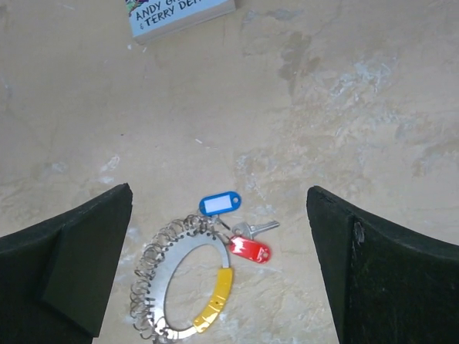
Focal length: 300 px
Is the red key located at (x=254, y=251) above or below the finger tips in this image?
Below.

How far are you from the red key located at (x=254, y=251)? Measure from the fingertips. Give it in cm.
20.9 centimetres.

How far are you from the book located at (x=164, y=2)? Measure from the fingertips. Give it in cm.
30.9 centimetres.

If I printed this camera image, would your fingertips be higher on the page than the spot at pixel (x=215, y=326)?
Yes.

